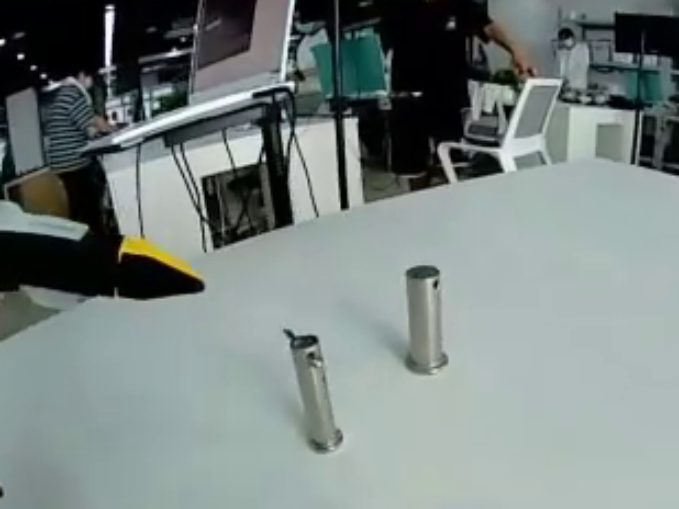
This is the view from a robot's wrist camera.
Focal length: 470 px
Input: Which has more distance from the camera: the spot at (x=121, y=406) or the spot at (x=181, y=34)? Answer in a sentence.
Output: The spot at (x=181, y=34) is further away.
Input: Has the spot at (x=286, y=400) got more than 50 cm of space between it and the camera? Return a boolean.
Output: false
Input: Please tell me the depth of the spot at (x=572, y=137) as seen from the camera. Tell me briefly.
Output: Maybe 315.7 cm.
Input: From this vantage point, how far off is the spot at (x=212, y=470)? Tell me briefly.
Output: Roughly 22.0 cm from the viewpoint.
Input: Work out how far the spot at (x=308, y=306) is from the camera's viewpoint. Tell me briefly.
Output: Somewhere near 38.4 cm.
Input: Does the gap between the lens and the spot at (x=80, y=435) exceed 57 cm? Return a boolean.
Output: false
